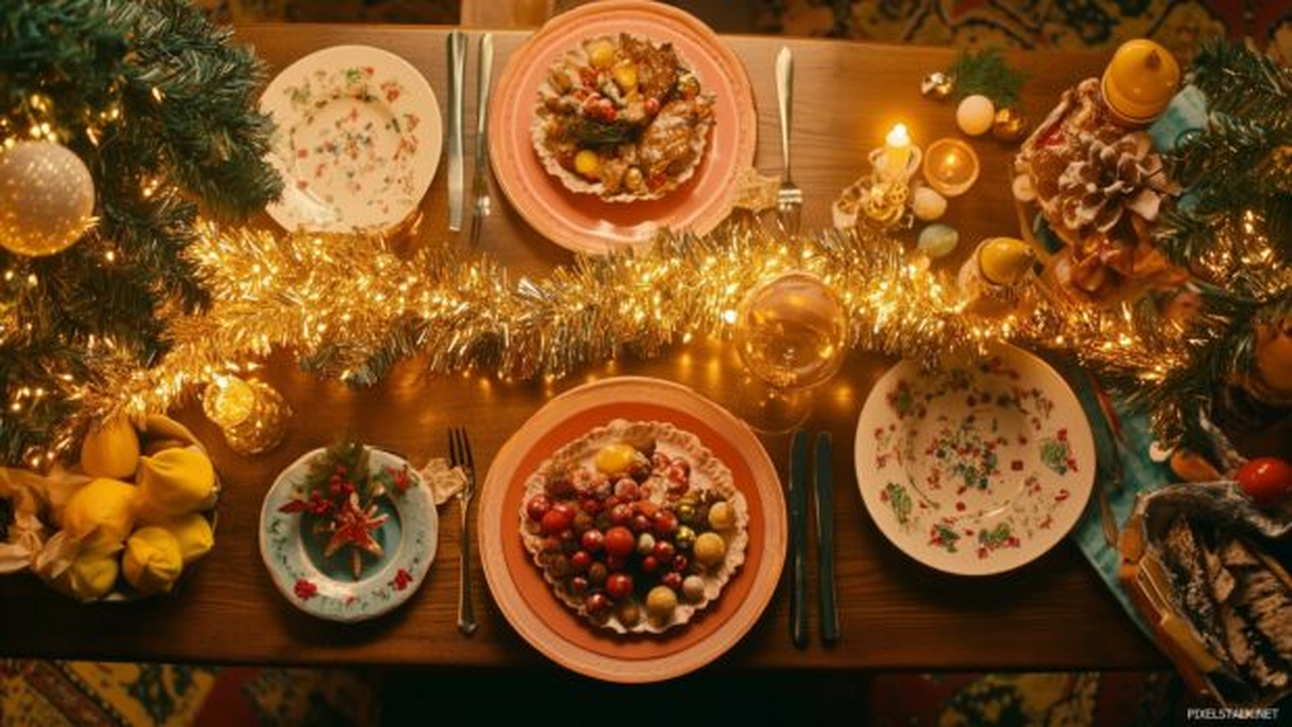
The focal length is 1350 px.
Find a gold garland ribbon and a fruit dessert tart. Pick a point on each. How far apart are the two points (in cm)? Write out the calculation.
Gold garland ribbon: pixel (572, 307), depth ≈ 128.9 cm
Fruit dessert tart: pixel (634, 525), depth ≈ 124.5 cm
Offset in the image plane ≈ 21.2 cm
Depth offset = 128.9 - 124.5 = 4.4 cm
Straight-line distance = sqrt(offset in the image plane^2 + depth offset^2) = sqrt(21.2^2 + 4.4^2) = 21.7 cm
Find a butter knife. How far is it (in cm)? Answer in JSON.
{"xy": [799, 538], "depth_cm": 127.6}
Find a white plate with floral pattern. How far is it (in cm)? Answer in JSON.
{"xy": [974, 461], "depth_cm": 130.5}
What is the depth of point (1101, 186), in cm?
119.7
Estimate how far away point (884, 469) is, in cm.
128.9
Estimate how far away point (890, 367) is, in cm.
132.6
